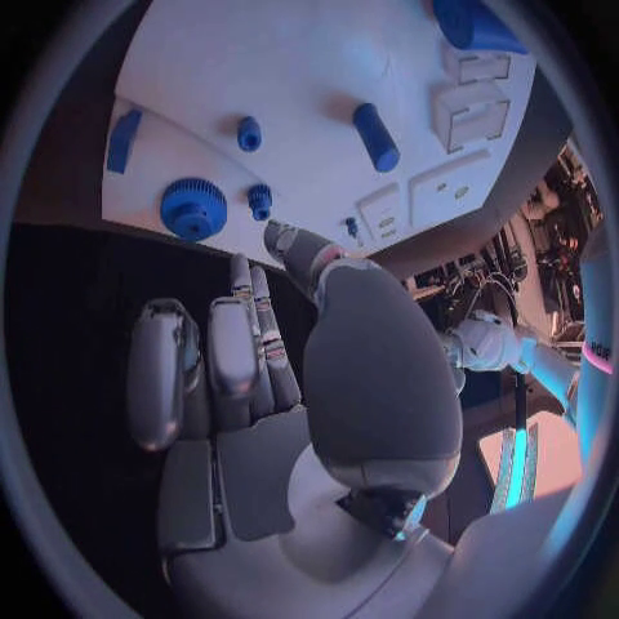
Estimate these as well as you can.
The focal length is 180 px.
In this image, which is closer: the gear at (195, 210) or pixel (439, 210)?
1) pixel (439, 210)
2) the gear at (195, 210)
2)

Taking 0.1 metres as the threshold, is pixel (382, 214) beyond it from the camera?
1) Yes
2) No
1)

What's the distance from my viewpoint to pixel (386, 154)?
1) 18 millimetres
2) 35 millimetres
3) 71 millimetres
3)

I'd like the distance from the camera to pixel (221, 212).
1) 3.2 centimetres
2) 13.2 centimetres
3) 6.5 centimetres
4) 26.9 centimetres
2)

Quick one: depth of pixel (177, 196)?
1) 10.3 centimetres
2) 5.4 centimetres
1)

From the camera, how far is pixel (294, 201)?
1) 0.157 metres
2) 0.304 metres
1)

